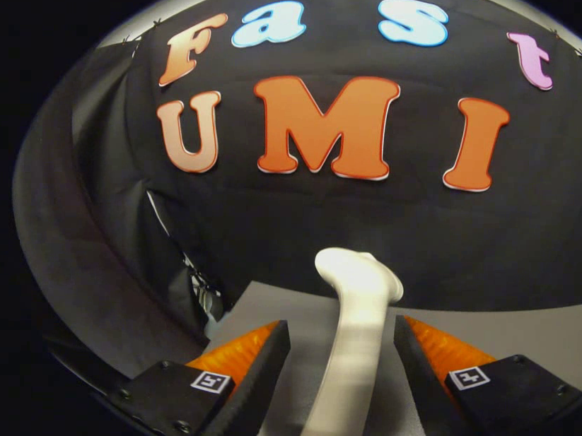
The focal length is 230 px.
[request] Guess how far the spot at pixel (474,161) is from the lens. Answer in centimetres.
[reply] about 43.4 cm
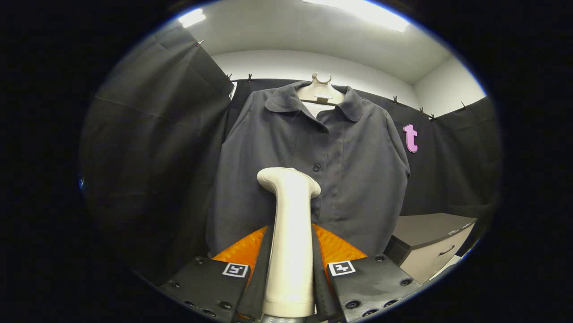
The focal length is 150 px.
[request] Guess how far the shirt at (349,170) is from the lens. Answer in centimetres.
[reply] about 28.8 cm
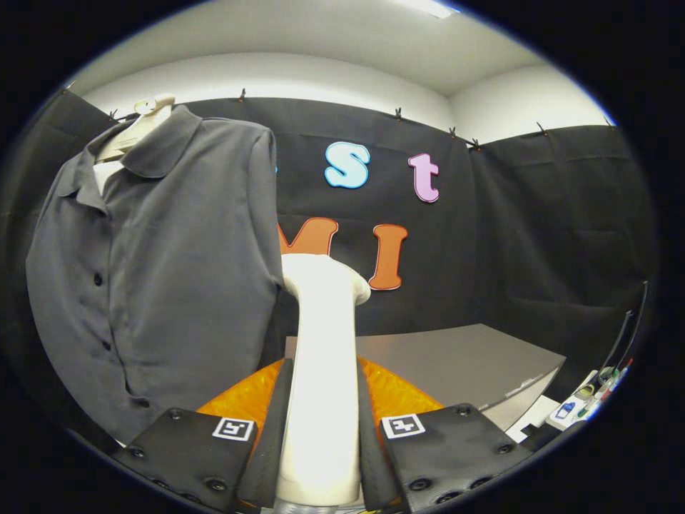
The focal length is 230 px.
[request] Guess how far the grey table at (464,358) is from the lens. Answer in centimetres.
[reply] about 38.7 cm
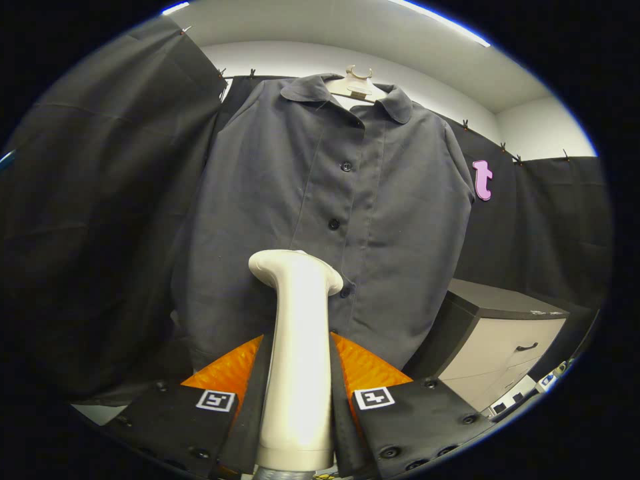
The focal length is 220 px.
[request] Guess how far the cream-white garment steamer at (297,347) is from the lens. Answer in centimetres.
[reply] about 9.9 cm
